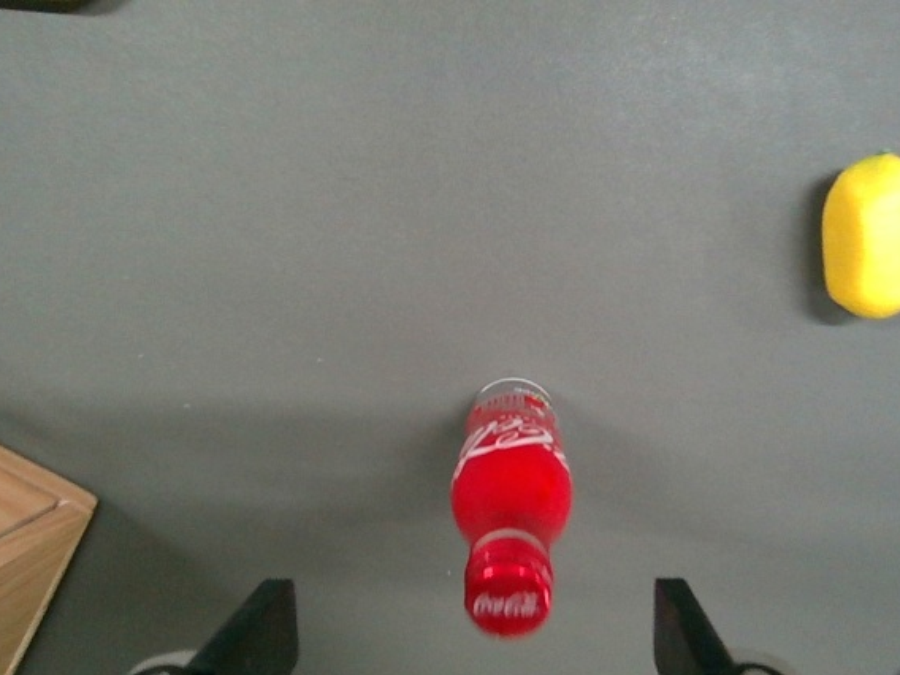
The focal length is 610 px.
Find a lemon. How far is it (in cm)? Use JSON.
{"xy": [881, 236], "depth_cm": 29.4}
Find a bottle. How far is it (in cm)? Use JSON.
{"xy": [512, 507], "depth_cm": 21.8}
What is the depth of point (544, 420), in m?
0.295
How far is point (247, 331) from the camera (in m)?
0.351
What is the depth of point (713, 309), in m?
0.346
